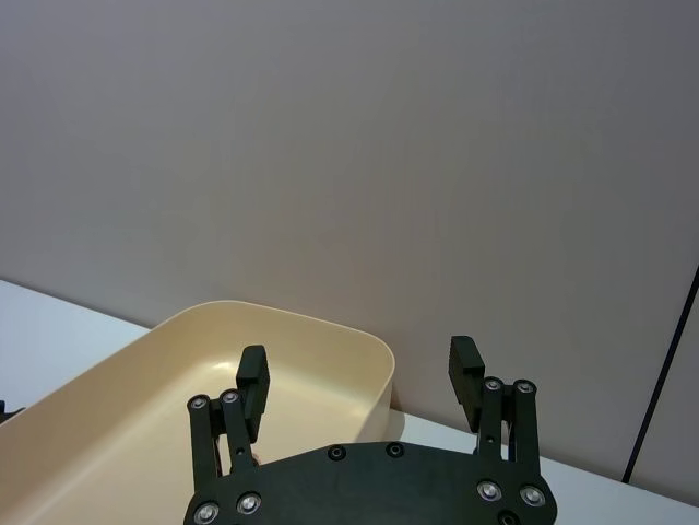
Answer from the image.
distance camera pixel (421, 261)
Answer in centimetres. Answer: about 35.9 cm
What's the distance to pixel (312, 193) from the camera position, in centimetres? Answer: about 37.9 cm
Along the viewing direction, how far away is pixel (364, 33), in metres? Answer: about 0.304 m
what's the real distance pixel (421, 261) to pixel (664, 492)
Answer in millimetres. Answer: about 266 mm
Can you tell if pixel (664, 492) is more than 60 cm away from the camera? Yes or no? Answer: no
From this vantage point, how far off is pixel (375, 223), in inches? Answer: about 14.3 in
